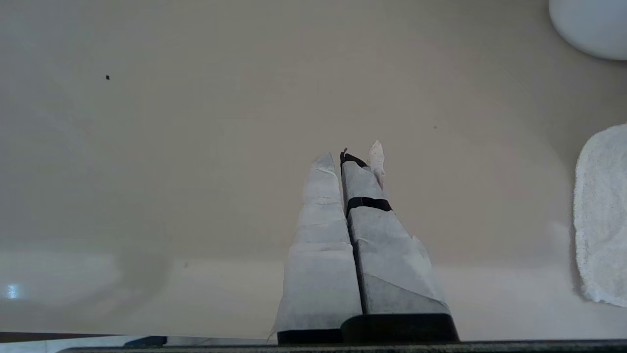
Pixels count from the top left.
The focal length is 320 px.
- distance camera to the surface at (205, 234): 20 centimeters
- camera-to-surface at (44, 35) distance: 26 centimeters
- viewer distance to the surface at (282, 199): 21 centimeters
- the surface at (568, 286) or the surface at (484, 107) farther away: The surface at (484, 107)
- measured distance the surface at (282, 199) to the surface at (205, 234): 5 centimeters
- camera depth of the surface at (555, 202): 22 centimeters
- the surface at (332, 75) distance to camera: 26 centimeters
